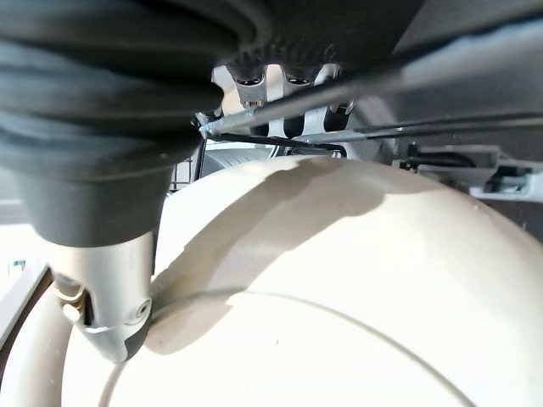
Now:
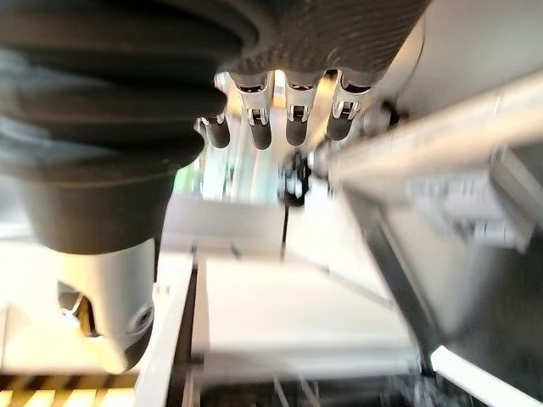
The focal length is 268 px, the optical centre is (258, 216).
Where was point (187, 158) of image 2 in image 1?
on the gripper
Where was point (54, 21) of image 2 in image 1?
on the gripper
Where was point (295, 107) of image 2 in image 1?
moved
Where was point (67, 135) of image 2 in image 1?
on the gripper
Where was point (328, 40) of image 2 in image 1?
on the gripper
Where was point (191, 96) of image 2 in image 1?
on the gripper
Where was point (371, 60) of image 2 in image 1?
on the gripper
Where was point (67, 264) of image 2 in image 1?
on the gripper
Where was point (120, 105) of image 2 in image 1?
on the gripper
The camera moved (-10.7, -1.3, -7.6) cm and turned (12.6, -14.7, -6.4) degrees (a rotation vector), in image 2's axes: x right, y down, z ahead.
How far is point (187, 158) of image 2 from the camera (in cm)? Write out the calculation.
Match in image 1: it moves with the camera, so can't triangulate
Depth by eye ≈ 7.3 cm
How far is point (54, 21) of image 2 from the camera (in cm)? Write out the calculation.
Match in image 1: it moves with the camera, so can't triangulate
Depth by eye ≈ 4.8 cm
